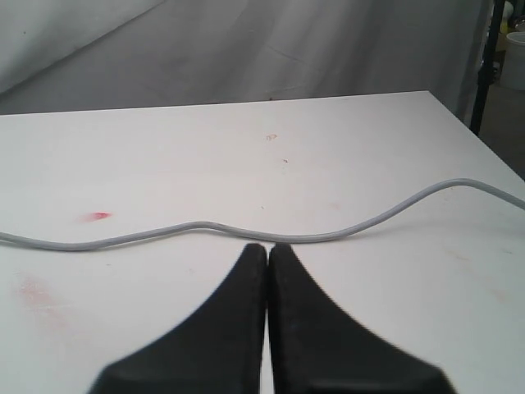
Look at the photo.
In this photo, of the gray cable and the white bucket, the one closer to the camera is the gray cable.
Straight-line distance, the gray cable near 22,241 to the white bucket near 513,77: 2.990 m.
